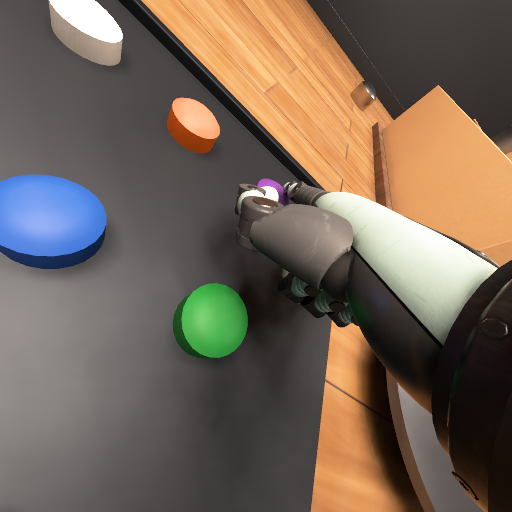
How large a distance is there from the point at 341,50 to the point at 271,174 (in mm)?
1528

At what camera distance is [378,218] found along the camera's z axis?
73 mm

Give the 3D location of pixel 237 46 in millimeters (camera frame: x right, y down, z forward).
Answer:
(-35, -401, 405)

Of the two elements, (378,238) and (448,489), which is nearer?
(378,238)

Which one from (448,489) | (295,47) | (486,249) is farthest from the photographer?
(295,47)

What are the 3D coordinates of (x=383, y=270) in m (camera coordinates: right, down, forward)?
(0.034, 0.004, 0.057)

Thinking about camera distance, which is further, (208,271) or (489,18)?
(489,18)

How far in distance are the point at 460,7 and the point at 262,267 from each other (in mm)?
1857

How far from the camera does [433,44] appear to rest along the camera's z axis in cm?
117.8

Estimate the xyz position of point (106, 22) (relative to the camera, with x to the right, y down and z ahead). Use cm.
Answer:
(-10.3, -16.1, 14.6)

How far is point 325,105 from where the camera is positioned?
600 millimetres

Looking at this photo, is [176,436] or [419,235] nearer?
[419,235]

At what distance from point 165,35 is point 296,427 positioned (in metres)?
0.345

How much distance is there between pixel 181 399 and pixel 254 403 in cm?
4.5

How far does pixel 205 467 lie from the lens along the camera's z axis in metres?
0.103

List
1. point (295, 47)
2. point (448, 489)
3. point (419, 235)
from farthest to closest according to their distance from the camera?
point (295, 47), point (448, 489), point (419, 235)

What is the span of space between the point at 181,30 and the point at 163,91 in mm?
230

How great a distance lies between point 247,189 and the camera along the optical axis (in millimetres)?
122

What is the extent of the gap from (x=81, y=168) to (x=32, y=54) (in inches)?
3.25

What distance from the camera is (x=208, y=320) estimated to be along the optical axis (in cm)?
10.8

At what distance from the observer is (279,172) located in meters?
0.244

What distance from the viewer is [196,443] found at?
0.341ft

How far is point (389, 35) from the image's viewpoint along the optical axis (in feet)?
3.955
